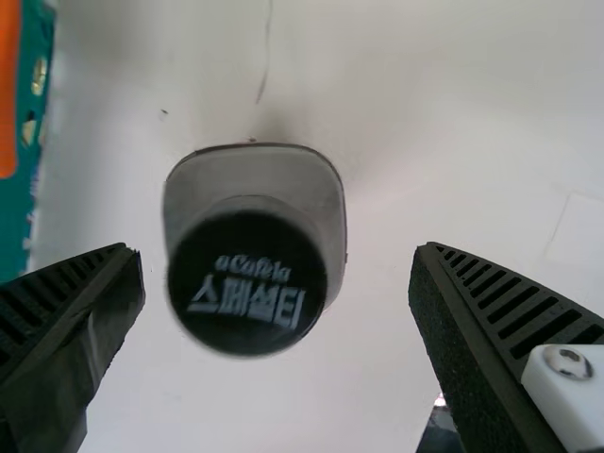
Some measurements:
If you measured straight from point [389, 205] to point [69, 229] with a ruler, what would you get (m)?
0.213 m
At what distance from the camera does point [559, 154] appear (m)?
0.254 m
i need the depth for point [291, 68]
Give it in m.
0.228 m
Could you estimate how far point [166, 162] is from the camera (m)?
0.235 m
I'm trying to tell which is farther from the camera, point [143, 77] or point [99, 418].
point [99, 418]
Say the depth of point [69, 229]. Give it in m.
0.239 m
